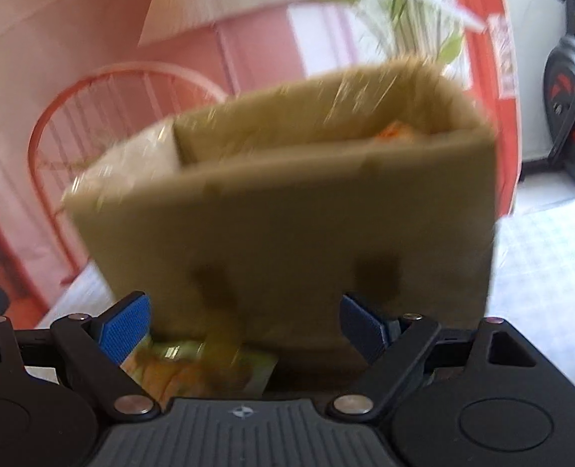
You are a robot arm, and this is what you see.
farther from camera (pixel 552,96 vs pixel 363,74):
pixel 552,96
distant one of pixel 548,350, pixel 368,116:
pixel 368,116
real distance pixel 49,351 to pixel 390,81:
34.7 cm
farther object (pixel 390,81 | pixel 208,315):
pixel 390,81
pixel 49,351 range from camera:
7.4 cm
